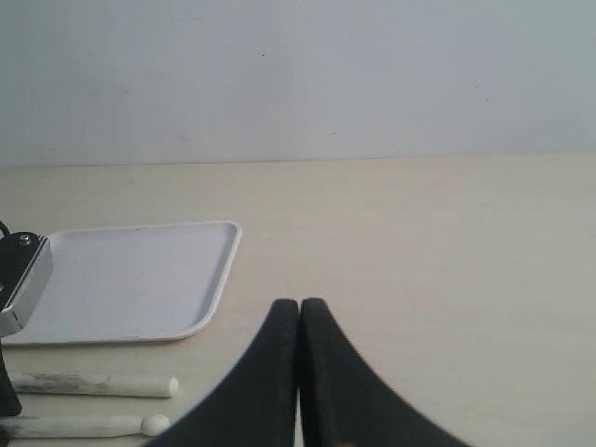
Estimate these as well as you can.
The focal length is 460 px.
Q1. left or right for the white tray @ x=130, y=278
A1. left

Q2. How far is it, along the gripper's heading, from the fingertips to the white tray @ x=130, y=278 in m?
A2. 0.33

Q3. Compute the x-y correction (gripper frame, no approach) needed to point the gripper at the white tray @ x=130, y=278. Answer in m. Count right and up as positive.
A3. [-0.17, -0.17]

